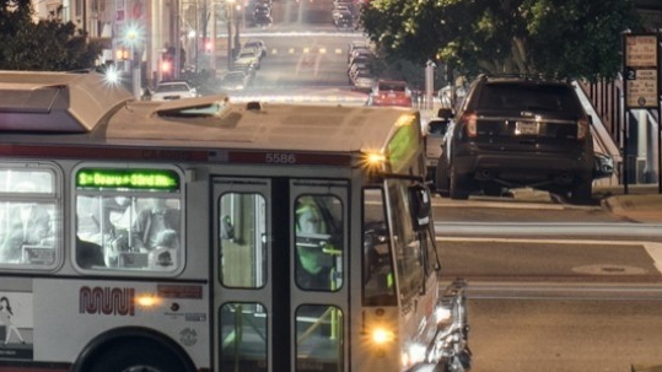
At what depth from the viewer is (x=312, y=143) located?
794 inches

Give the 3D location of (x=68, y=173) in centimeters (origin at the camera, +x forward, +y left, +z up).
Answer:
(2047, 232, 11)

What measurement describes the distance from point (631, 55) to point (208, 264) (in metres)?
25.1

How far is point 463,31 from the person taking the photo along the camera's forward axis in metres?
62.9

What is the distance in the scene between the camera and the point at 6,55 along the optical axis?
4502 cm

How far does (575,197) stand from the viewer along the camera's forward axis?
3949 centimetres

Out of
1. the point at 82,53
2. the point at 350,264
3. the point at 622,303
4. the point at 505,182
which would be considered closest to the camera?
the point at 350,264

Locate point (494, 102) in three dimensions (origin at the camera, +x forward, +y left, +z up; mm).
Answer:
(39421, -2760, 1412)

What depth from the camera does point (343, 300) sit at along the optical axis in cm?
1990

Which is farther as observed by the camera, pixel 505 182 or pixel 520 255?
pixel 505 182

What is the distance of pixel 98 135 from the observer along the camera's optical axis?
2046 cm

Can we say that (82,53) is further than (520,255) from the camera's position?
Yes

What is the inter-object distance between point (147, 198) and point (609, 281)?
901 centimetres

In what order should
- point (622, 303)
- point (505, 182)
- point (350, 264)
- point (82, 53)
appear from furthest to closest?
point (82, 53), point (505, 182), point (622, 303), point (350, 264)

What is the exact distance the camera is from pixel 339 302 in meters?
19.9

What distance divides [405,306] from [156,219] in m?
2.31

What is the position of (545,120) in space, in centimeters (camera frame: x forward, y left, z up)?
(3916, -361, 109)

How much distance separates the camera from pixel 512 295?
2706 cm

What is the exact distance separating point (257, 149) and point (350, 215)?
3.26 feet

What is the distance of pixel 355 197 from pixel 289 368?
1.60 metres

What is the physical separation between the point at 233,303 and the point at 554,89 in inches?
791

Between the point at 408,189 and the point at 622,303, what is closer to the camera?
the point at 408,189

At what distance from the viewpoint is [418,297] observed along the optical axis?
20728 mm
